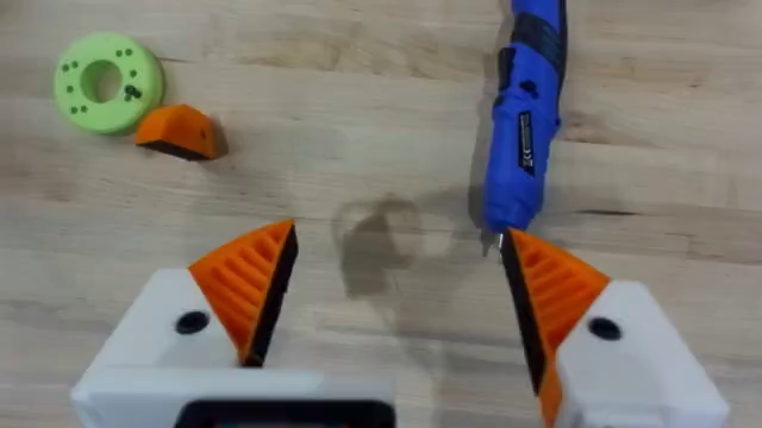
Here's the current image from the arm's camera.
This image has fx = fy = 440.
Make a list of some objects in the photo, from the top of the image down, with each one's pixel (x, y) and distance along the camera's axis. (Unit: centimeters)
- blue electric screwdriver: [532, 67]; 34.1 cm
- green plastic ring: [79, 69]; 37.6 cm
- orange plastic wedge: [185, 132]; 33.3 cm

